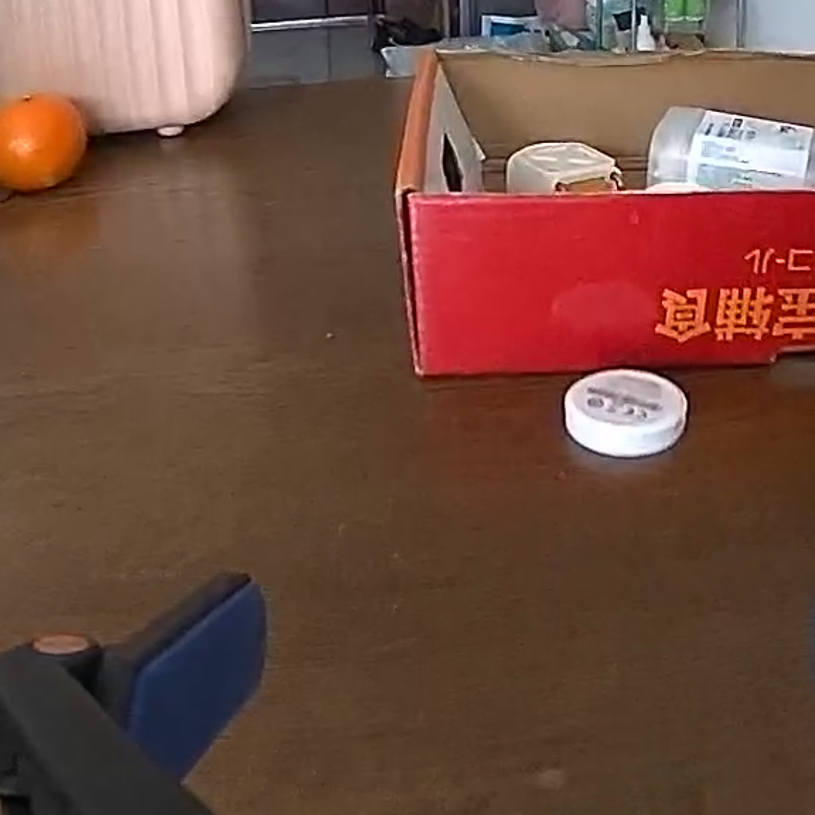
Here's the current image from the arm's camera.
Q: To drag the white round lid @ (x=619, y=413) toward the centre of the photo, which way should it be pulled, left or right?
A: Left.
Q: To set a sponge in the opposite half of the image from the white round lid, should the robot put it in the right or left half?
A: Left.
